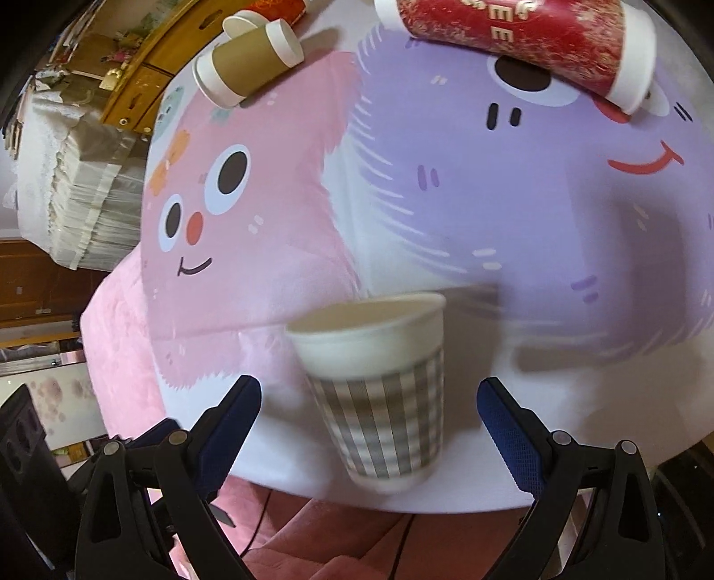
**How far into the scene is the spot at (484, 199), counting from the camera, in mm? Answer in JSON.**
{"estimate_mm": 129}

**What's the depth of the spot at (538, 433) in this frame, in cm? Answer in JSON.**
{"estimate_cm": 6.8}

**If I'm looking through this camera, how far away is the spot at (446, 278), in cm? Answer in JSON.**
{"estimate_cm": 13.9}

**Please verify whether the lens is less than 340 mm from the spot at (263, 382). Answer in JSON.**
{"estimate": true}

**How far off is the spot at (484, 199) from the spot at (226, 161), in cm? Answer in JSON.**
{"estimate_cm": 21.6}

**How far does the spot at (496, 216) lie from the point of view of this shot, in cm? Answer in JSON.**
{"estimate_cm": 12.7}

